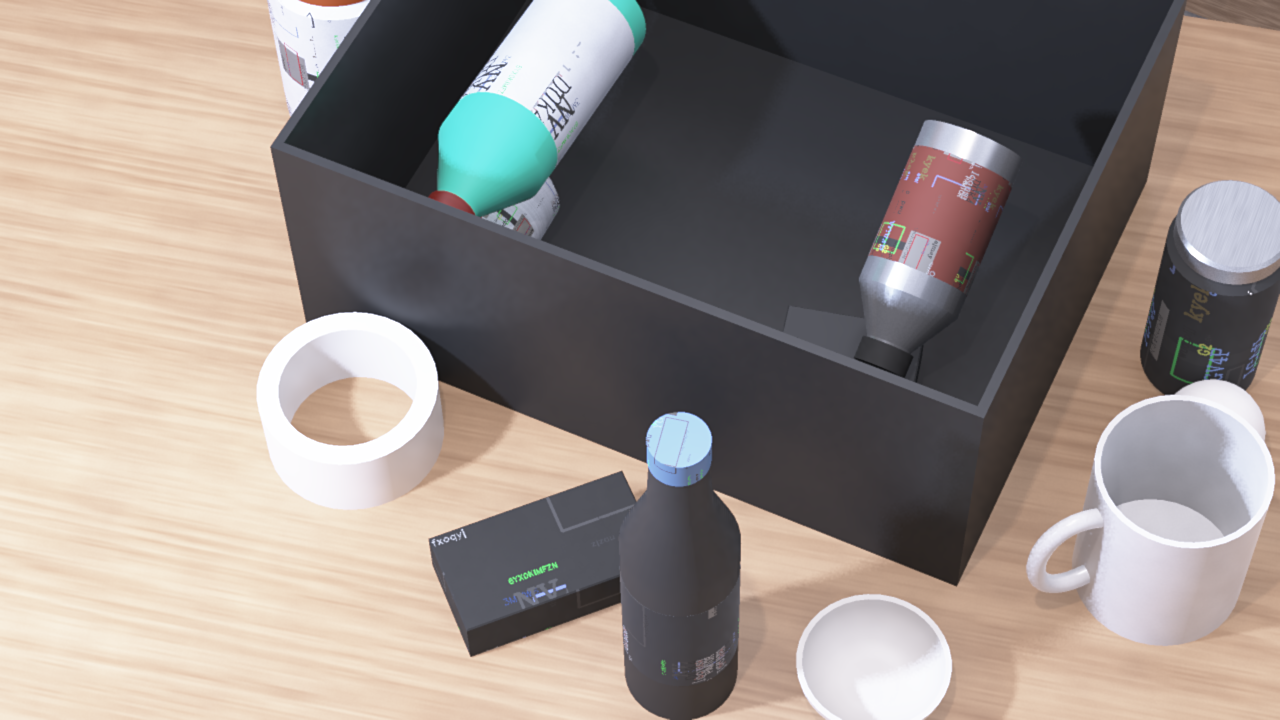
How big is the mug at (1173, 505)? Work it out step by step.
Real size: about 13.5 cm
Opposite edges: (1105, 626), (1228, 409)
Apparent size = sqrt((1228 - 1105)^2 + (626 - 409)^2) = 249 px
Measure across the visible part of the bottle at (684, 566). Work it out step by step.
Real size: about 5.8 cm
Opposite edges: (620, 566), (740, 566)
Apparent size = 740 - 620 = 120 px
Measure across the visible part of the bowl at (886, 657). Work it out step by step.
Real size: about 7.9 cm
Opposite edges: (797, 657), (950, 657)
Apparent size = 950 - 797 = 153 px
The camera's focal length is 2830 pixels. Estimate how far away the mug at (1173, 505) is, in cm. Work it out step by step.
Depth = focal length * real size / apparent size = 2830 * 13.5 / 249 = 153.4 cm
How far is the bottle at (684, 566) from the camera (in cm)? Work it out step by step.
Depth = focal length * real size / apparent size = 2830 * 5.8 / 120 = 136.8 cm
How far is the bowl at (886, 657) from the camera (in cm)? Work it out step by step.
Depth = focal length * real size / apparent size = 2830 * 7.9 / 153 = 146.1 cm
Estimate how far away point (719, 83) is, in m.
1.71
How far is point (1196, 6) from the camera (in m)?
2.80
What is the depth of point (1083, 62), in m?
1.60
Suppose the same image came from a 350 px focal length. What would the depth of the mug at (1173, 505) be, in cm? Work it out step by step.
Depth = focal length * real size / apparent size = 350 * 13.5 / 249 = 19.0 cm
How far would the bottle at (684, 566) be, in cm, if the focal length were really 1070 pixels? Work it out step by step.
Depth = focal length * real size / apparent size = 1070 * 5.8 / 120 = 51.7 cm
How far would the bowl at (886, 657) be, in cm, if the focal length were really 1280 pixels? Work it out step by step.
Depth = focal length * real size / apparent size = 1280 * 7.9 / 153 = 66.1 cm
